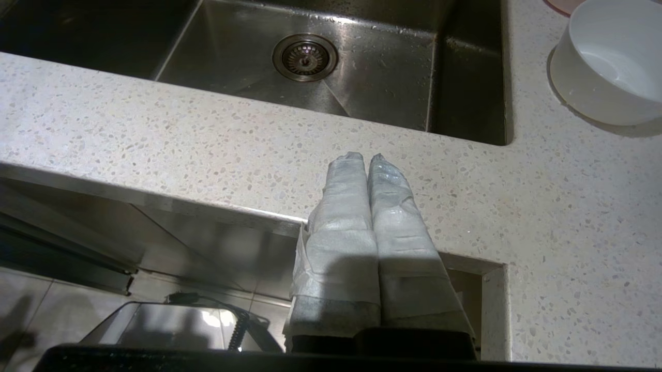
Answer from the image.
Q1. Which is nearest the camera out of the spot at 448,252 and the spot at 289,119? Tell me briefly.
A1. The spot at 448,252.

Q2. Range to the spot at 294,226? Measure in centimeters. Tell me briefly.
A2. It's 24.3 centimetres away.

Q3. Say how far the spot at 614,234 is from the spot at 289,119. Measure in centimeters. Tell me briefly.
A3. 25.9 centimetres or so.

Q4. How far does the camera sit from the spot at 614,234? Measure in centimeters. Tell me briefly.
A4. 24.0 centimetres from the camera.

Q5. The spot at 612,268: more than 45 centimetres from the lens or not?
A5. nope

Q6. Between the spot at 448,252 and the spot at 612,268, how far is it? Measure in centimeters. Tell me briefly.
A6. About 11.5 centimetres apart.

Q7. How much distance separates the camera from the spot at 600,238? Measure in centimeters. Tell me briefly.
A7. Somewhere near 23.8 centimetres.

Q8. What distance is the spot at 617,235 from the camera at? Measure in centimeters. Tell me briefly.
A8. Somewhere near 23.9 centimetres.

